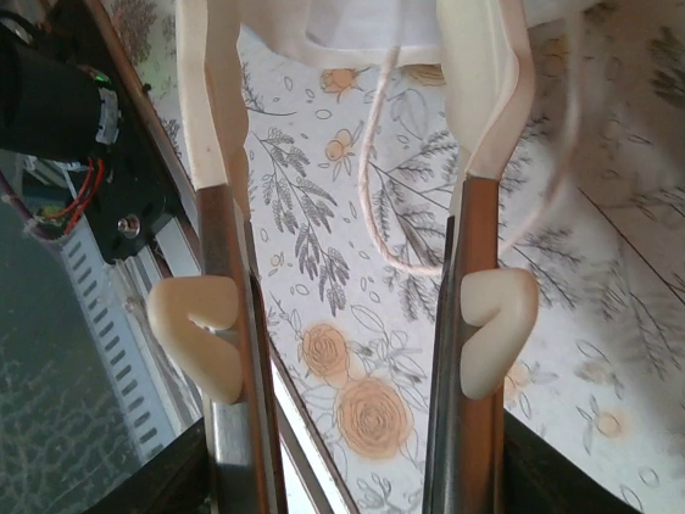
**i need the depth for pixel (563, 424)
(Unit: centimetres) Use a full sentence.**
Along the camera's viewing axis, pixel (563, 424) is 18.8 centimetres out.

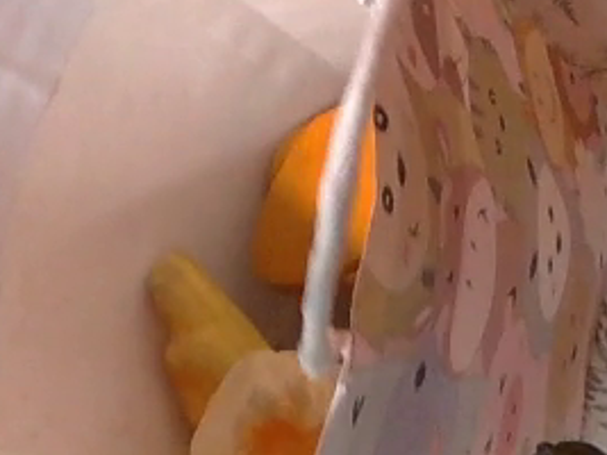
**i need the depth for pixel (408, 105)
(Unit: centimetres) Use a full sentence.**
Along the camera's viewing axis, pixel (408, 105) is 19.9 centimetres out.

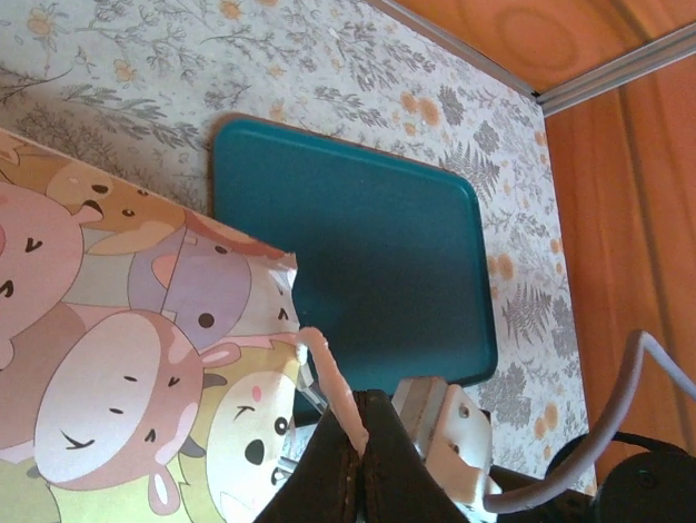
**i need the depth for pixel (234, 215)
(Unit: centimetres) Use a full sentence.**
Along the camera's viewing axis, pixel (234, 215) is 37.2 centimetres out.

